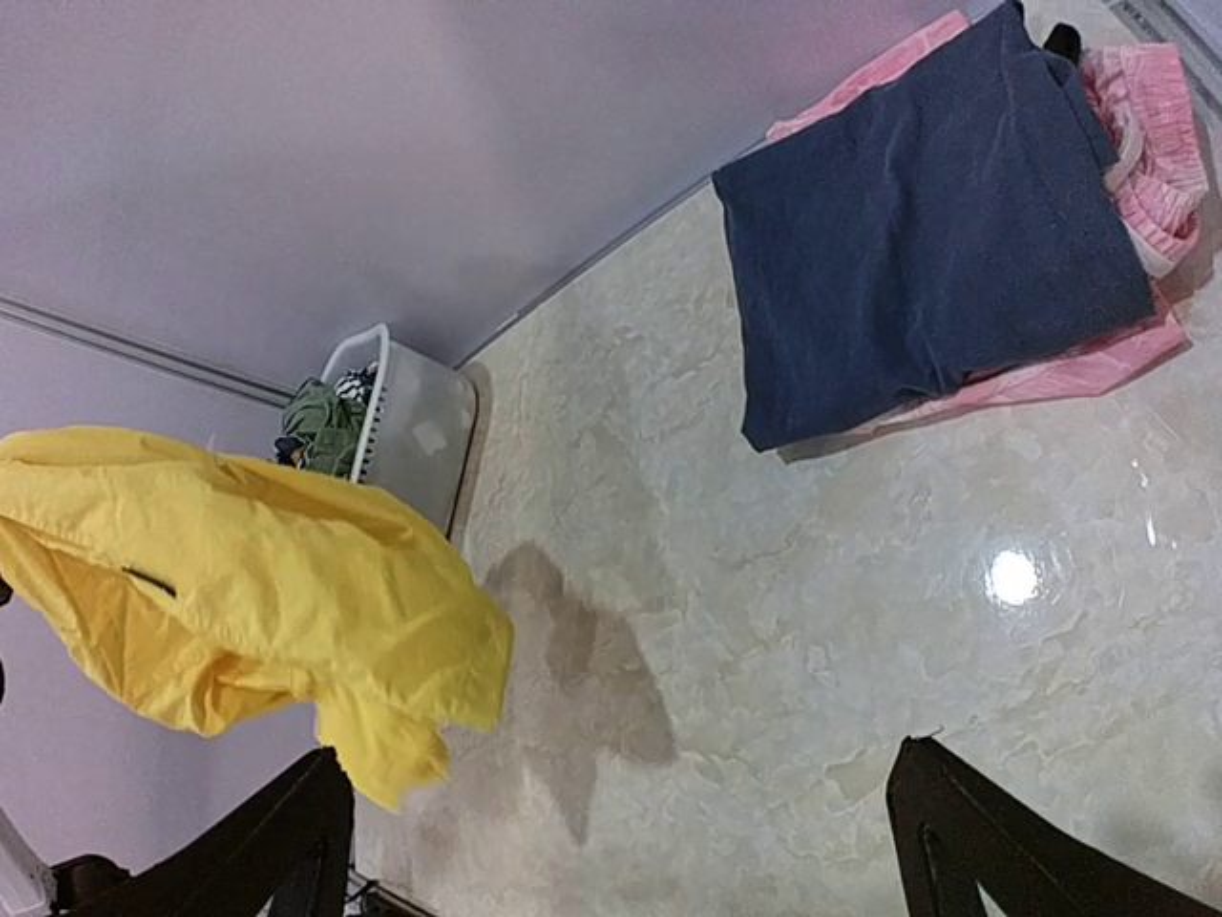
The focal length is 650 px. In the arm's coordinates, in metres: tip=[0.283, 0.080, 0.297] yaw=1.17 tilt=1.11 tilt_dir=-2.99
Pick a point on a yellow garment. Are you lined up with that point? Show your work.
Yellow garment: pixel (222, 591)
Where the gripper would land if lowered vertically: (1031, 709)
Gap right in the image ≈ -0.324 m
Gap up in the image ≈ 0.080 m
Image right, in the arm's axes = (cos(yaw), sin(yaw)) = (cos(1.17), sin(1.17)) = (0.390, 0.921)
Image up, in the arm's axes = (-sin(yaw), cos(yaw)) = (-0.921, 0.390)
Move = gap right × image right + gap up × image up = -0.324 × (0.390, 0.921) + 0.080 × (-0.921, 0.390) = (-0.200, -0.267) m
Goal = tip + move = (0.283, 0.080) + (-0.200, -0.267) = (0.083, -0.187) m
Distance to move = √((-0.200)² + (-0.267)²) = 0.334 m
Lined up (within 0.02 m)? 0.334 ≥ 0.02, so no
